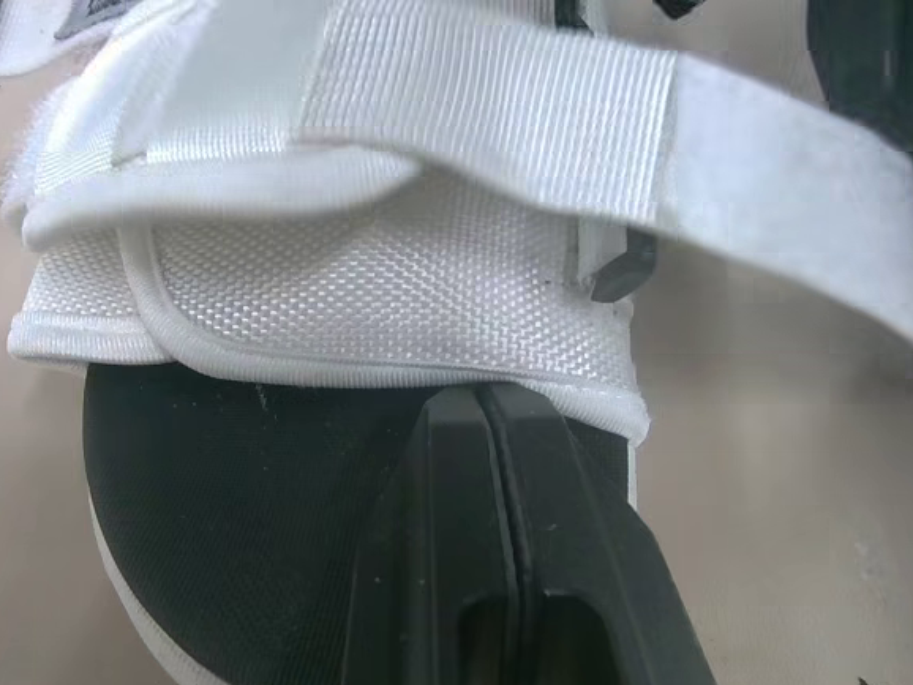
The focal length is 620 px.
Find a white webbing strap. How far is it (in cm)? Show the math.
Pixel: (672, 145)
Opposite edges: (616, 220), (672, 53)
Apparent span = √((672 - 616)² + (220 - 53)²) = 176 px
Real span ≈ 2.2 cm
Distance from the camera = focal length · real span / apparent span = 620 · 2.2 / 176 = 7.8 cm
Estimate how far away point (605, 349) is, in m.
0.098
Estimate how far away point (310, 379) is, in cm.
8.9
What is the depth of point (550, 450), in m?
0.068
